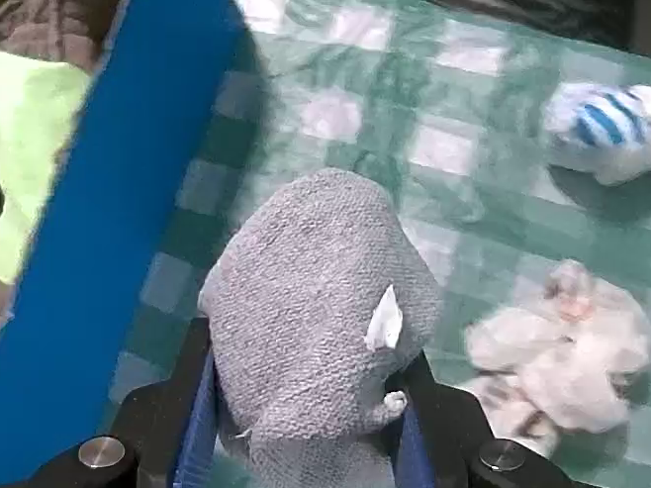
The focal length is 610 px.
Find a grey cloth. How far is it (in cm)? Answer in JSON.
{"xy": [293, 290], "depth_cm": 10.3}
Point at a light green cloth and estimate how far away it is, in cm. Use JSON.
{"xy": [24, 107], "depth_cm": 33.3}
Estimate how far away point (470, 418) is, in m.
0.088
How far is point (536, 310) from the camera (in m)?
0.253
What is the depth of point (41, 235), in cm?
23.7
